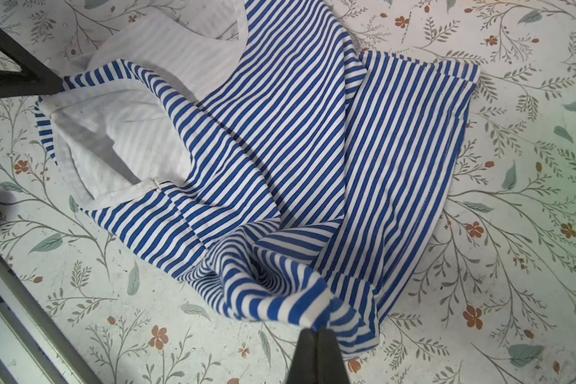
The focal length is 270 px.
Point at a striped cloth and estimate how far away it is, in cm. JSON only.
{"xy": [292, 228], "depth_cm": 26.4}
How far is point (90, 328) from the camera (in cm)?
25.7
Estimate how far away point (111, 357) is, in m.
0.250
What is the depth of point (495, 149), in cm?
29.0
